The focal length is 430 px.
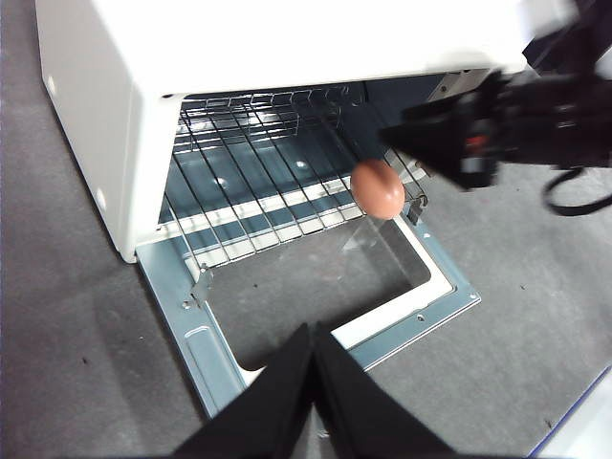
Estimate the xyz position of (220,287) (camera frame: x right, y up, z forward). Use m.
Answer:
(-0.084, -0.052, 0.392)

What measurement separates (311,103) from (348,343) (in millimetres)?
317

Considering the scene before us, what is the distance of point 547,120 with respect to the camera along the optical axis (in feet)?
0.993

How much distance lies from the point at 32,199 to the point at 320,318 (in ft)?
0.892

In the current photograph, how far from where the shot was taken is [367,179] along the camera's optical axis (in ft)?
1.285

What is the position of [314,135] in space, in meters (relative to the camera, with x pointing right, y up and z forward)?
(0.001, 0.115, 0.528)

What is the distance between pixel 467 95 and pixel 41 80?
41.1 centimetres

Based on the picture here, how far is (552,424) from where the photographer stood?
0.448 meters

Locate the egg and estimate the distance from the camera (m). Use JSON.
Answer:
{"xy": [378, 187], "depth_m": 0.385}

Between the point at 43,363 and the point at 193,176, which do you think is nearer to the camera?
the point at 43,363

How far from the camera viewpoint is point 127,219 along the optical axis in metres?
0.300

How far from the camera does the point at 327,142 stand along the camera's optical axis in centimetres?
53.0

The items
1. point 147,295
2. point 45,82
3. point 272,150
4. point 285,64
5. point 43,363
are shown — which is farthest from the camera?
point 272,150

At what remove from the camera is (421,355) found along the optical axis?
43.4cm

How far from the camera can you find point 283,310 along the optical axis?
0.403 metres

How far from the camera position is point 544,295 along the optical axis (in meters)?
0.559

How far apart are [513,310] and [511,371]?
0.083m

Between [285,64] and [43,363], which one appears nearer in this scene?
[285,64]
